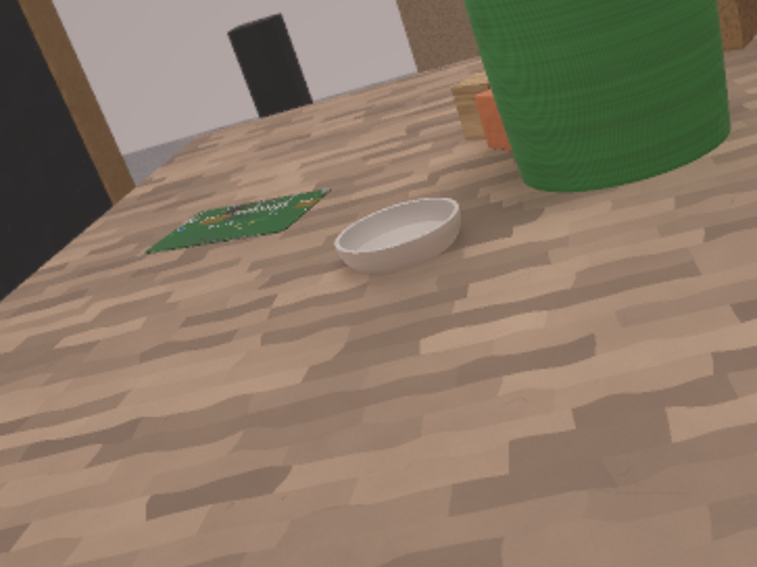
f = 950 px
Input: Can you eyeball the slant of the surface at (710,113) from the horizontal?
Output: 86 deg
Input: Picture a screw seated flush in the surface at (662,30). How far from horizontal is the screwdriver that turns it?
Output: 2 deg
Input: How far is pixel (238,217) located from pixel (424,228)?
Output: 146 millimeters
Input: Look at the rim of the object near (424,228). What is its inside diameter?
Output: 47 millimeters
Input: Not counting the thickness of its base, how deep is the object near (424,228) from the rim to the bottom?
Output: 9 millimeters
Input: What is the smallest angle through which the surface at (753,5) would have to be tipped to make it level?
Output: 90 deg
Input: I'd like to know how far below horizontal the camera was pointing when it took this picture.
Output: 20 deg
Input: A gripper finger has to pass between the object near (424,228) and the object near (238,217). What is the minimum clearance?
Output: 71 millimeters
